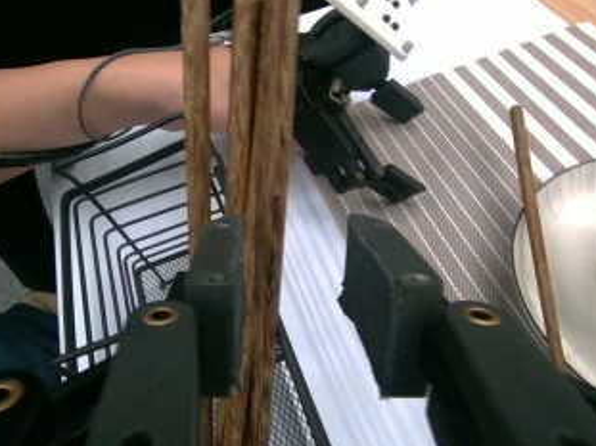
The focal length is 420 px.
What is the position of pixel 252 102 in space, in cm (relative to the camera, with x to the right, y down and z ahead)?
(-1.2, -3.2, 11.0)

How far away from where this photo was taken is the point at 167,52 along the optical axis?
0.901ft

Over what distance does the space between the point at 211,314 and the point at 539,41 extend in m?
0.447

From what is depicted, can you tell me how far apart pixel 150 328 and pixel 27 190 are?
17.22 inches

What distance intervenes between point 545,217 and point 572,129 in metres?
0.105

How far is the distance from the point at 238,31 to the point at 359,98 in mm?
297

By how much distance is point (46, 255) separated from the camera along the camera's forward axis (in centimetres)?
46.9

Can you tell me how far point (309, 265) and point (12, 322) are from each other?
269 millimetres

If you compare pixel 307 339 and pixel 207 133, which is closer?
pixel 207 133

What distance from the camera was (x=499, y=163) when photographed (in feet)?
1.100

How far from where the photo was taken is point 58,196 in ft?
1.164

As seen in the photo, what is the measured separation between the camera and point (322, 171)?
28.0 centimetres

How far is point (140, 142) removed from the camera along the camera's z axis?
0.380m

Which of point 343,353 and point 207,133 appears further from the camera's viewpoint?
point 343,353

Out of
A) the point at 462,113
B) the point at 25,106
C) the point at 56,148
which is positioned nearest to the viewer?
the point at 25,106

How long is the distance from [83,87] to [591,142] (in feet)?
1.224

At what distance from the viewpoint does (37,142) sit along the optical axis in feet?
0.913

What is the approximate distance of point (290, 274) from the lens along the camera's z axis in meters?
0.300

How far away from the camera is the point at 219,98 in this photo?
0.276 meters

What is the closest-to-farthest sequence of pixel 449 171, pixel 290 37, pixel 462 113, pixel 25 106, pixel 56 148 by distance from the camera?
pixel 290 37
pixel 25 106
pixel 56 148
pixel 449 171
pixel 462 113

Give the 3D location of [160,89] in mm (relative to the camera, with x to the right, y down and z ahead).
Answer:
(-91, -88, 267)

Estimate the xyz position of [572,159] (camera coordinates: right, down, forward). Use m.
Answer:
(0.205, -0.048, 0.331)

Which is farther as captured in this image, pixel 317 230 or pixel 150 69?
pixel 317 230
